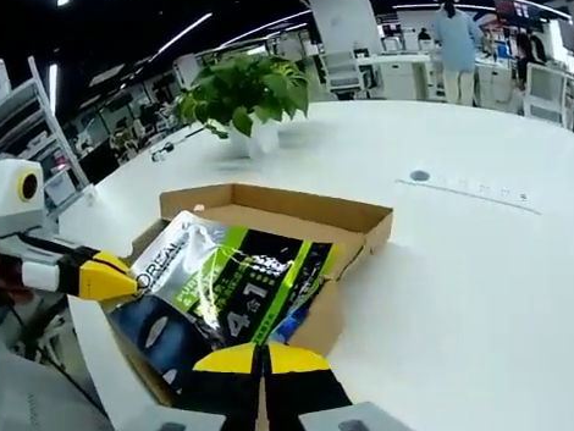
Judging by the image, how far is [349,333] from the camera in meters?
0.240

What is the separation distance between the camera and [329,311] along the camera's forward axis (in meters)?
0.197

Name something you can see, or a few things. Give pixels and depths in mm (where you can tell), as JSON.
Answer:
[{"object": "white pot", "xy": [257, 141]}, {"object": "white tabletop", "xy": [480, 274], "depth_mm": 240}]

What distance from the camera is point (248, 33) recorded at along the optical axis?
5.066 meters

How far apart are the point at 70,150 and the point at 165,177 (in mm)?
1465

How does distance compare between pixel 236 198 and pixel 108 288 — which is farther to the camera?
pixel 236 198

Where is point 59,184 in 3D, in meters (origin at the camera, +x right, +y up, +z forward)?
(-1.907, 0.302, 1.537)

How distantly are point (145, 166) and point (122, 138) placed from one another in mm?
4448

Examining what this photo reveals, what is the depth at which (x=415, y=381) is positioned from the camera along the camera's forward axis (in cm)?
17.5

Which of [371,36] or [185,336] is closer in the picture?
[185,336]

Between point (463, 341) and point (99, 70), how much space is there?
21.534 ft

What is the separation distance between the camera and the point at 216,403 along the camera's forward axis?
0.058 metres

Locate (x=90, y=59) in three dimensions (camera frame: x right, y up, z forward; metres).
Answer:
(-3.682, 3.191, 3.227)

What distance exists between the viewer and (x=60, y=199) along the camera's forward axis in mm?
1564

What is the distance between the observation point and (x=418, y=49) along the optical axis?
11.953 ft

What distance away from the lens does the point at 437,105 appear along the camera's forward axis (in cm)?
74.7

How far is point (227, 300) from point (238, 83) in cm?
55.8

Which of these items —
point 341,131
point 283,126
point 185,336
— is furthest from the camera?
point 283,126
